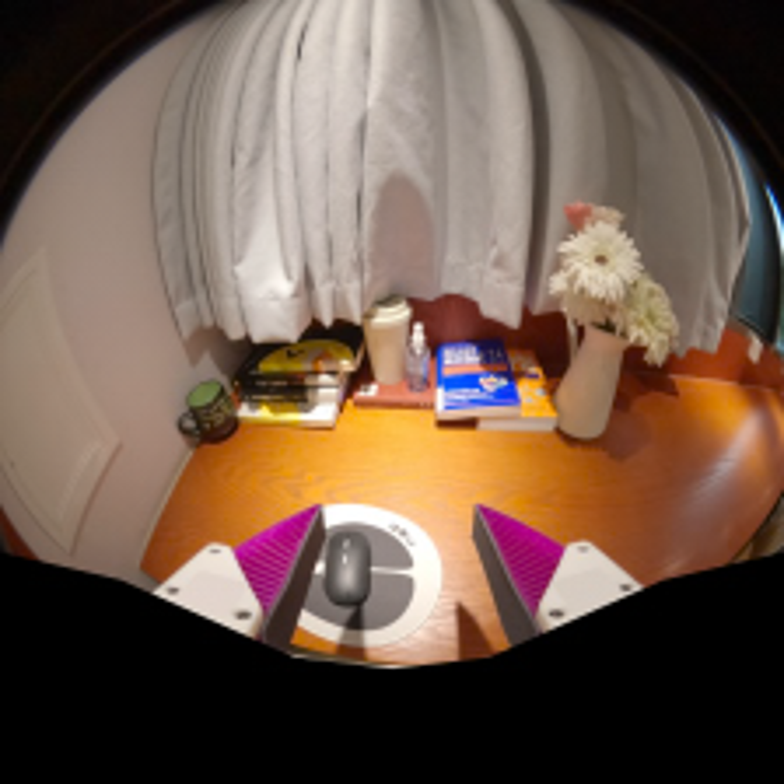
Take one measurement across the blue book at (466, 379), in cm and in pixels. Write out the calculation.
Actual size ≈ 13.8 cm
Edges: (439, 379), (512, 379)
Size in pixels = 512 - 439 = 73 px
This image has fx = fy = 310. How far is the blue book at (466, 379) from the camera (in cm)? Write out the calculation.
Depth = focal length × actual size / size in pixels = 310 × 13.8 / 73 = 58.6 cm
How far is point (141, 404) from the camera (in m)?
0.392
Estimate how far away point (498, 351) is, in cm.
60.8
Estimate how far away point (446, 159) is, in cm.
41.5
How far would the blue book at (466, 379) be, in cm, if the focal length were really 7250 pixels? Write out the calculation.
Depth = focal length × actual size / size in pixels = 7250 × 13.8 / 73 = 1370.5 cm
